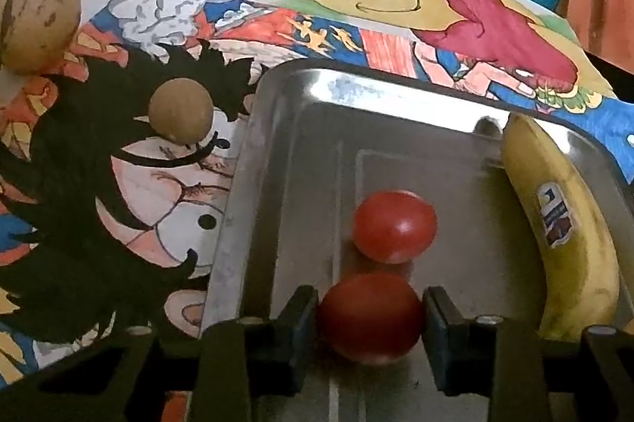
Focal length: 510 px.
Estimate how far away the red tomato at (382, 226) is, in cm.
19.2
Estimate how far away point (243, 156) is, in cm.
20.2
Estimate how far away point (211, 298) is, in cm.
15.0
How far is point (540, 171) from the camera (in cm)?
23.1
